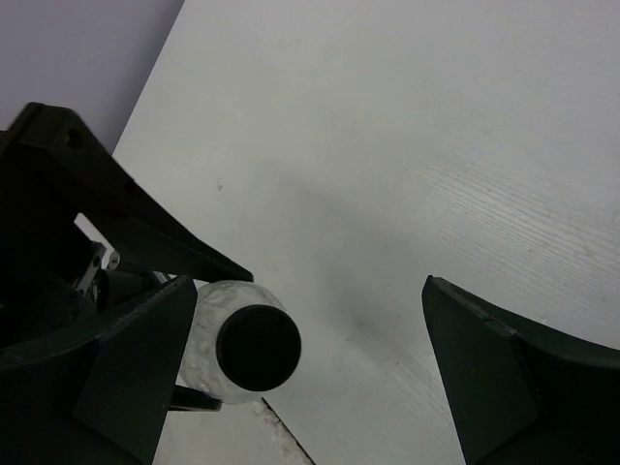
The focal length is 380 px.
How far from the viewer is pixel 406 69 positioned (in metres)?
0.346

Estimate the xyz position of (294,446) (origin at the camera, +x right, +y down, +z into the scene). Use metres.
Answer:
(-0.011, 0.198, 0.349)

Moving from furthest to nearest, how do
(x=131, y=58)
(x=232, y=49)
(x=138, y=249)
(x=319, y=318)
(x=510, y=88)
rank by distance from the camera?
(x=131, y=58) > (x=232, y=49) > (x=319, y=318) > (x=510, y=88) > (x=138, y=249)

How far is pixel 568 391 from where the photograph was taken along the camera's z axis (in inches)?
2.51

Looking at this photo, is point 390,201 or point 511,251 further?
point 390,201

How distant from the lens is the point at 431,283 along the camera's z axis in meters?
0.141

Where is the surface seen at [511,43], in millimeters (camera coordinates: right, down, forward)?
(161, -148, 296)

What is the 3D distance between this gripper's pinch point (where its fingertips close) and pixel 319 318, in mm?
215

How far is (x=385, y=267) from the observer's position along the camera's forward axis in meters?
0.326

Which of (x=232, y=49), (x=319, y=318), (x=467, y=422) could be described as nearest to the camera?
(x=467, y=422)

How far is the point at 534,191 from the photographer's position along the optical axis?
0.885 ft

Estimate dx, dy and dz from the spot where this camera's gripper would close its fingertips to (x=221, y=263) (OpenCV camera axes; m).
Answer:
(-0.044, -0.004, 0.047)

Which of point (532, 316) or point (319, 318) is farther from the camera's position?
point (319, 318)

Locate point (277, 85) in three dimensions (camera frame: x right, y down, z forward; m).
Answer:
(-0.034, -0.168, 0.440)

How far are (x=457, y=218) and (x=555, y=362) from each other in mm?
245

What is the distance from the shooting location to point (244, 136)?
45.8 centimetres

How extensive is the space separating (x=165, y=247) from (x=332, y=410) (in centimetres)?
22.5

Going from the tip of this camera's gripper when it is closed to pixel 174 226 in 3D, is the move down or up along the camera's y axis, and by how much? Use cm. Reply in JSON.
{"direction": "up", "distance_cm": 2.3}

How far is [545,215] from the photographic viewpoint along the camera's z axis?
263 millimetres

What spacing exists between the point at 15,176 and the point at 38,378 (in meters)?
0.104

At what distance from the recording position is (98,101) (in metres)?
0.631

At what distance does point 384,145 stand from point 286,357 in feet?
0.819

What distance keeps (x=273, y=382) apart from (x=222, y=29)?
0.519m

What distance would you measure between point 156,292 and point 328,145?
0.944 ft

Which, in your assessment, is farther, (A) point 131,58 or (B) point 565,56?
(A) point 131,58

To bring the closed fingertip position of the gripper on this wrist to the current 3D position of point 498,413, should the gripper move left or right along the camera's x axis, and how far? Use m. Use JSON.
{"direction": "right", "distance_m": 0.045}

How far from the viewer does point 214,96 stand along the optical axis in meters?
0.507
